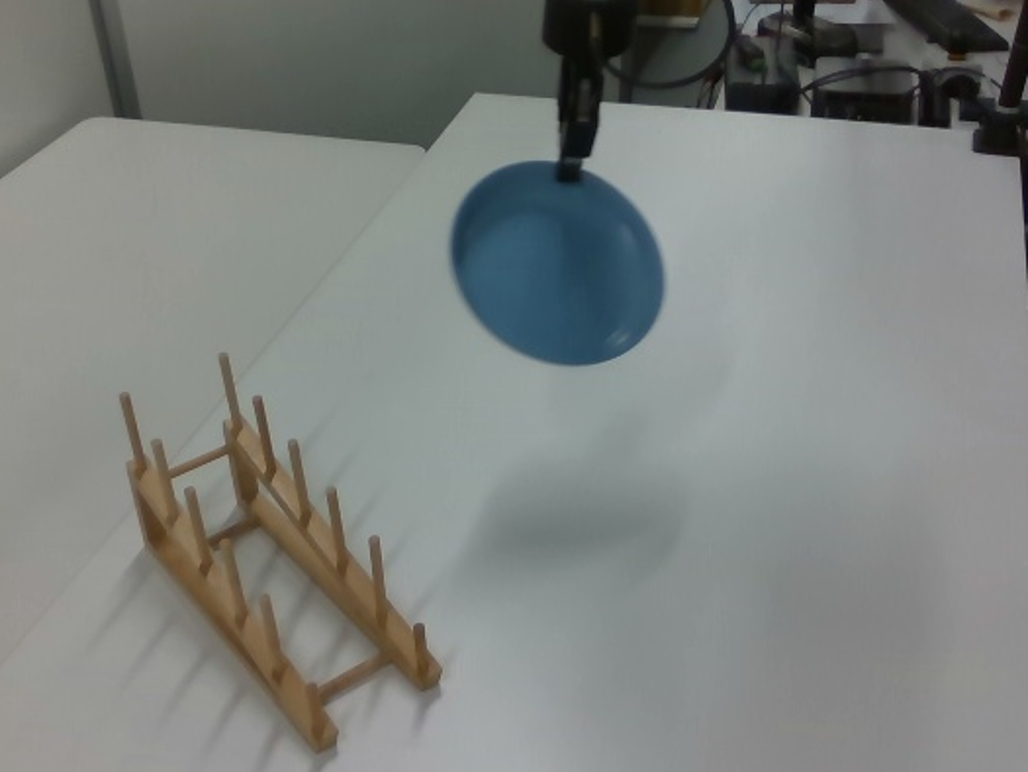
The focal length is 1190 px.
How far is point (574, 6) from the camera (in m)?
0.930
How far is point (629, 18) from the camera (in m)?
0.943
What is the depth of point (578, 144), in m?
1.013
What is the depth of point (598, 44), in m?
0.947
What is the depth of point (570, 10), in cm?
93.3
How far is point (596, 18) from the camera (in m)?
0.936
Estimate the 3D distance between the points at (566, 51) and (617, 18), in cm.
4.7
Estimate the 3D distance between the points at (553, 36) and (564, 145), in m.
0.094
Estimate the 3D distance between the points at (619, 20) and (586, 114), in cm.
7.6
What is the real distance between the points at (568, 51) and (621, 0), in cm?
5.5
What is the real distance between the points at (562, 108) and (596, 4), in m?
0.089
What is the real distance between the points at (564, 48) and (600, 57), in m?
0.029
